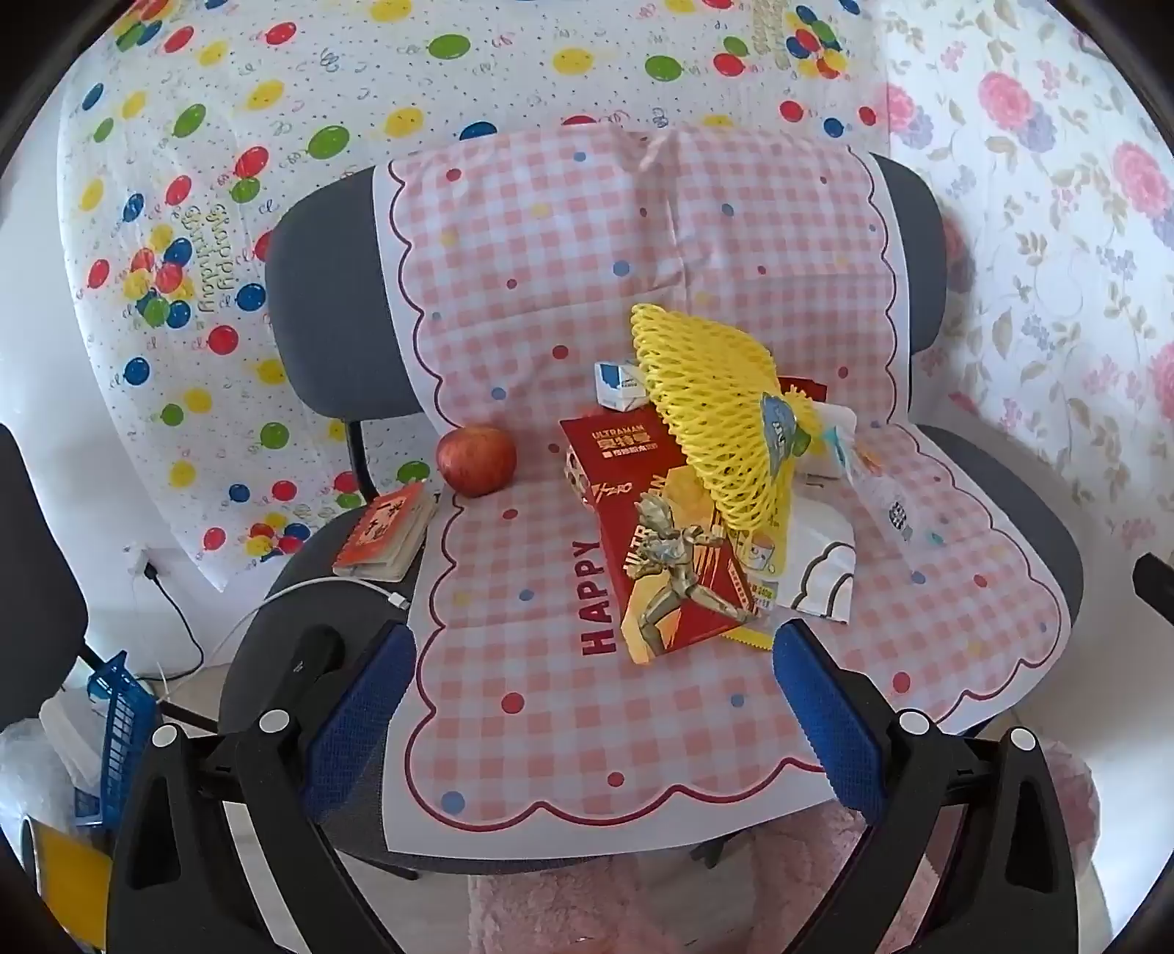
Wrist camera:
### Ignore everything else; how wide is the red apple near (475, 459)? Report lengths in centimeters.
8.0 centimeters.

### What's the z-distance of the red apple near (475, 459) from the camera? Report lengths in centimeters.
42.7 centimeters.

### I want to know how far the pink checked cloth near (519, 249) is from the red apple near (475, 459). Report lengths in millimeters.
205 millimeters.

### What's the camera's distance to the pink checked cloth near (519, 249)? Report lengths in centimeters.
36.7 centimeters.

